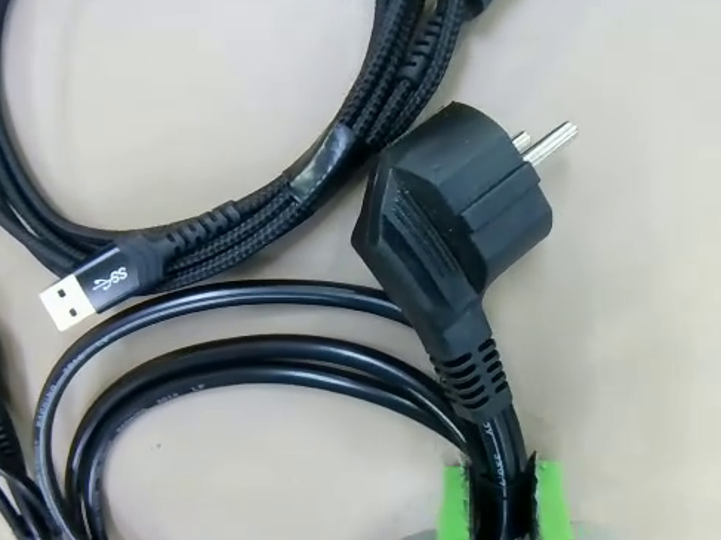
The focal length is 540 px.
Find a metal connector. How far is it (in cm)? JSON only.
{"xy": [548, 150], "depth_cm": 11.9}
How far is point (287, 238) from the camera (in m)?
0.14
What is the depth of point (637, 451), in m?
0.15
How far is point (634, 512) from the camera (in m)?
0.16
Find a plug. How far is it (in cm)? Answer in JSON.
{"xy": [456, 206], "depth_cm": 10.3}
